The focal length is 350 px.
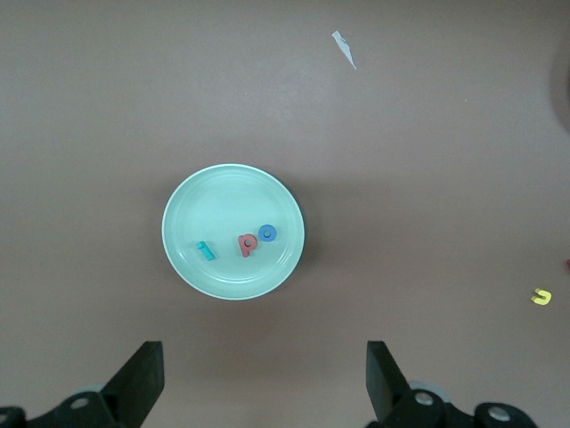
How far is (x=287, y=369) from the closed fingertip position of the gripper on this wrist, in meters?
0.44

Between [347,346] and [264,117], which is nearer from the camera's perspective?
[264,117]

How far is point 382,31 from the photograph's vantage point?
0.45m

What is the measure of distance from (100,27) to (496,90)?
53.3 centimetres

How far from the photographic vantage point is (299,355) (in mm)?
560

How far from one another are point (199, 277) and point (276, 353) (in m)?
0.18

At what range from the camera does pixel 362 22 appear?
446mm

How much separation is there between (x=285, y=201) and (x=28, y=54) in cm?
38.4

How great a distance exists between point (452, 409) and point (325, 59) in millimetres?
442

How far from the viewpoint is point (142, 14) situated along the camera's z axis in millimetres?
437

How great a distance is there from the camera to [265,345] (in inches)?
21.81

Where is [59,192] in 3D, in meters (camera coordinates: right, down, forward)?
(-0.325, -0.037, 0.487)

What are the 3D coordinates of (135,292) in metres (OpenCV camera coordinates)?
(-0.233, 0.115, 0.526)

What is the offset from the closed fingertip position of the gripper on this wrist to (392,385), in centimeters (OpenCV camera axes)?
(4.5, -0.6, -5.0)

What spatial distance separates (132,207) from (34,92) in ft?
0.63

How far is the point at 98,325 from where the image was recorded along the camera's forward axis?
538 millimetres

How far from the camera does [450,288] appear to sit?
539 millimetres

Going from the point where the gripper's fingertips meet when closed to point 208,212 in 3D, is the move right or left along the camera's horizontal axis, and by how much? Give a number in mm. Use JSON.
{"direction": "left", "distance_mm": 103}

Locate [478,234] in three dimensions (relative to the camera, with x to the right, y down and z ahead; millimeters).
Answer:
(289, 24, 519)

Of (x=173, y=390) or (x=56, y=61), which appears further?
(x=173, y=390)

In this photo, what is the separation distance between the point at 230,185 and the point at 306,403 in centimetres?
39.1

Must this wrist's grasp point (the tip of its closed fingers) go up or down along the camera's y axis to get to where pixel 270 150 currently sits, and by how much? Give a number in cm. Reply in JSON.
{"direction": "up", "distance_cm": 15.6}

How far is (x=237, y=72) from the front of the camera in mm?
456

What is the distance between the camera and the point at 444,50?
1.496 feet
